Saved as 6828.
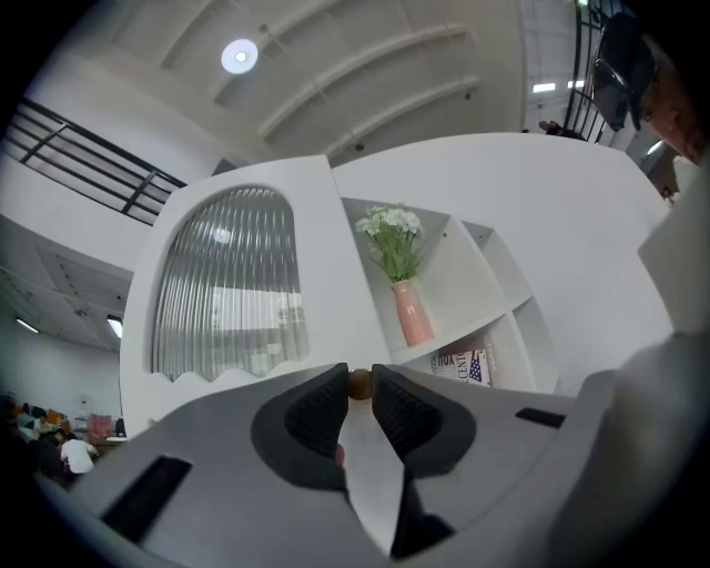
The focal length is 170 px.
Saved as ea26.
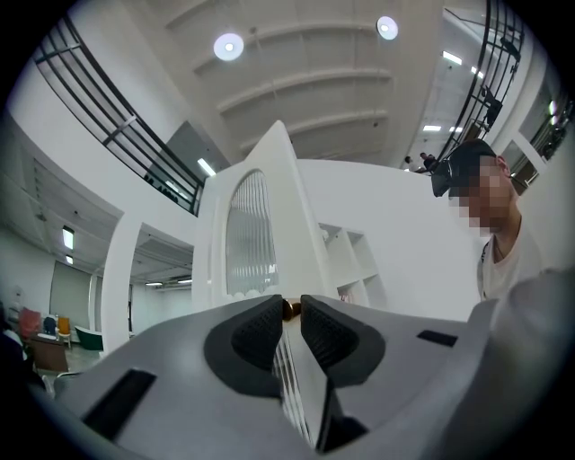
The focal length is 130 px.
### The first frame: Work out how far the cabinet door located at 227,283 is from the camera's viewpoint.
The camera is 0.151 m from the cabinet door located at 227,283.

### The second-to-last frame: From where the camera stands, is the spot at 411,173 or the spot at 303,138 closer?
Should be the spot at 411,173.

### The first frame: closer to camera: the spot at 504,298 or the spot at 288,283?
The spot at 288,283, I think.

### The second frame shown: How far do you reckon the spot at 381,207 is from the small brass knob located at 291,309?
Close to 1.404 m.

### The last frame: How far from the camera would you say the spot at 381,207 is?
Maybe 1.155 m.

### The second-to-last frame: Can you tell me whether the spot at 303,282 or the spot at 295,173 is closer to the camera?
I'd say the spot at 303,282.

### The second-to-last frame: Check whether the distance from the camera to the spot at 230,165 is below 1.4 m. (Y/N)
N.

